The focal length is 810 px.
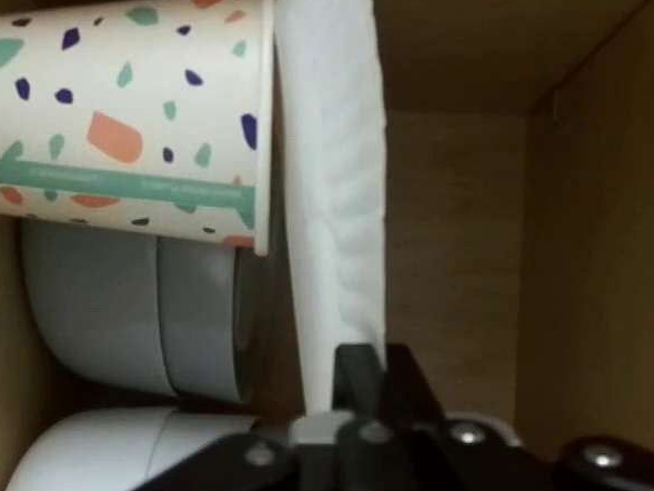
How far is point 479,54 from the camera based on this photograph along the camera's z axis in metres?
0.407

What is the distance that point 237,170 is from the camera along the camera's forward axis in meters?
0.225

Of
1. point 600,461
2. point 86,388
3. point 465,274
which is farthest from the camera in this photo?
point 465,274

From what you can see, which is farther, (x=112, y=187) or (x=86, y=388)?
(x=86, y=388)

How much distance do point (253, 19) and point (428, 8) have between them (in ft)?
0.474

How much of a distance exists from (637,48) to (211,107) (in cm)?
20.3

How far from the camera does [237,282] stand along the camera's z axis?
34.2cm

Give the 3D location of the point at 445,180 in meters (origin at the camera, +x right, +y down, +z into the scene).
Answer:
(0.068, -0.037, 0.495)

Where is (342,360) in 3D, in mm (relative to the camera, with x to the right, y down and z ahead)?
(3, 23, 160)

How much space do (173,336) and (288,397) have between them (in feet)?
0.489

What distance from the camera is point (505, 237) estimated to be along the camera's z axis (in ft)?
1.618

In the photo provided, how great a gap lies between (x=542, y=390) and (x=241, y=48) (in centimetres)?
28.0

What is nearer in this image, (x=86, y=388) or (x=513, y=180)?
(x=86, y=388)

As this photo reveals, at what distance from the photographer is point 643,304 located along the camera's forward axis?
12.51 inches

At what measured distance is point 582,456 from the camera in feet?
0.401

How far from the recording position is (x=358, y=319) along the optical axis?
0.167 metres

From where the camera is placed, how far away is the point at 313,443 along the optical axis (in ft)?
0.425

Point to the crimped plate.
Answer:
(331,148)
